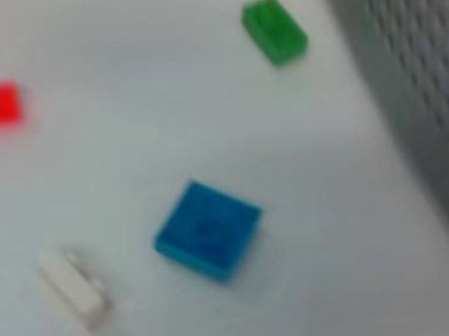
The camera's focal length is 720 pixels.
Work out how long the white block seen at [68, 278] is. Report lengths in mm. about 34 millimeters
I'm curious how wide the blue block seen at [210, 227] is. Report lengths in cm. about 3.0 centimeters
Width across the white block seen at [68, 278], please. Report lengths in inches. about 0.5 inches
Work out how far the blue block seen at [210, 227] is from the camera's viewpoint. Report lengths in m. about 0.269 meters
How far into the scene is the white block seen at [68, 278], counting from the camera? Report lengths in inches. about 10.5 inches
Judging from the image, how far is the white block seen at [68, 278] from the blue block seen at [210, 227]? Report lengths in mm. about 57 millimeters
